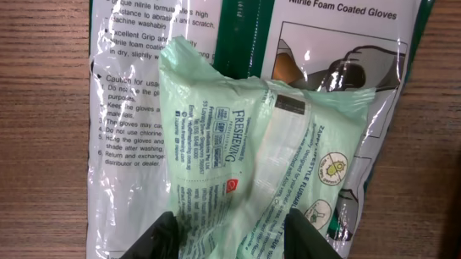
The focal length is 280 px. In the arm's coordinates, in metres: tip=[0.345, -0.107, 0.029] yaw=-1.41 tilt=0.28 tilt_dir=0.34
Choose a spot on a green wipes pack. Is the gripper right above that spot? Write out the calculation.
Green wipes pack: at (262, 136)
Going straight down, the gripper lands at: (229, 222)
Offset right in the picture ≈ 0.011 m
Offset up in the picture ≈ 0.031 m
Picture right, in the arm's axes = (cos(yaw), sin(yaw)) = (cos(-1.41), sin(-1.41)) = (0.160, -0.987)
Picture up, in the arm's axes = (-sin(yaw), cos(yaw)) = (0.987, 0.160)
Move = offset right * picture right + offset up * picture up = 0.011 * (0.160, -0.987) + 0.031 * (0.987, 0.160) = (0.032, -0.006) m
Goal = tip + move = (0.345, -0.107) + (0.032, -0.006) = (0.377, -0.113) m
Distance to move = sqrt(0.032^2 + (-0.006)^2) = 0.033 m
Lined up (within 0.02 m)? 0.033 >= 0.02, so no
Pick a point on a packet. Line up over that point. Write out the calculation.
Packet: at (322, 35)
Going straight down, the gripper lands at: (229, 222)
Offset right in the picture ≈ 0.034 m
Offset up in the picture ≈ 0.066 m
Picture right, in the arm's axes = (cos(yaw), sin(yaw)) = (cos(-1.41), sin(-1.41)) = (0.160, -0.987)
Picture up, in the arm's axes = (-sin(yaw), cos(yaw)) = (0.987, 0.160)
Move = offset right * picture right + offset up * picture up = 0.034 * (0.160, -0.987) + 0.066 * (0.987, 0.160) = (0.071, -0.023) m
Goal = tip + move = (0.345, -0.107) + (0.071, -0.023) = (0.416, -0.130) m
Distance to move = sqrt(0.071^2 + (-0.023)^2) = 0.075 m
Lined up already (within 0.02 m)? 0.075 >= 0.02, so no
